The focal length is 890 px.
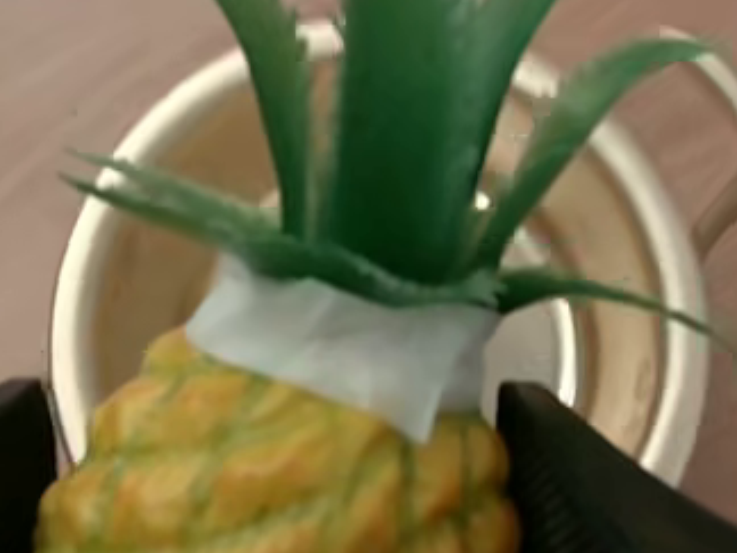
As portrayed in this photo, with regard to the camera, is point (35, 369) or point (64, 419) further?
point (35, 369)

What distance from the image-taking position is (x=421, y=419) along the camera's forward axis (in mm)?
99

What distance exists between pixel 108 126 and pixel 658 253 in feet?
0.67

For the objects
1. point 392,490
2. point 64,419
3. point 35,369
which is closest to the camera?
point 392,490

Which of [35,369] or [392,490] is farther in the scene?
[35,369]

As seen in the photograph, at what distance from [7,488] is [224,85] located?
0.15 metres

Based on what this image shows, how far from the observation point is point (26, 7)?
336 mm

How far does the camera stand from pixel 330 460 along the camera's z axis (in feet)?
0.30

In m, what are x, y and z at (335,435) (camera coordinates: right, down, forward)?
(-0.003, 0.016, 0.094)

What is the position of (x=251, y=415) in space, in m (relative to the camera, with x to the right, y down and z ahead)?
(-0.012, 0.015, 0.096)

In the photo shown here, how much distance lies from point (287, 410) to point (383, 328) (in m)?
0.01

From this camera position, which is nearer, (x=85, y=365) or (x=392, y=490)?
(x=392, y=490)

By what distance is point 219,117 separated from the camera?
24.7cm

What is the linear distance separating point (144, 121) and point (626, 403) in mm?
147

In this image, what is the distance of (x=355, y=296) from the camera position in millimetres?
102

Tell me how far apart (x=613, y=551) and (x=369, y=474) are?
0.085 feet

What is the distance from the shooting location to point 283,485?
9.1cm

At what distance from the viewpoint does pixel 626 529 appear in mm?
81

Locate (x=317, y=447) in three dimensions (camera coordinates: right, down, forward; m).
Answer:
(-0.005, 0.017, 0.093)

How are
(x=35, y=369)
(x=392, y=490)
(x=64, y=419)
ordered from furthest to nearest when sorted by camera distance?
(x=35, y=369) > (x=64, y=419) > (x=392, y=490)

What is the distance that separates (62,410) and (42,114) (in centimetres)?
14.5

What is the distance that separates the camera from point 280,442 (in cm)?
9.3

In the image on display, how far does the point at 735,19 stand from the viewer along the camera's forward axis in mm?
312
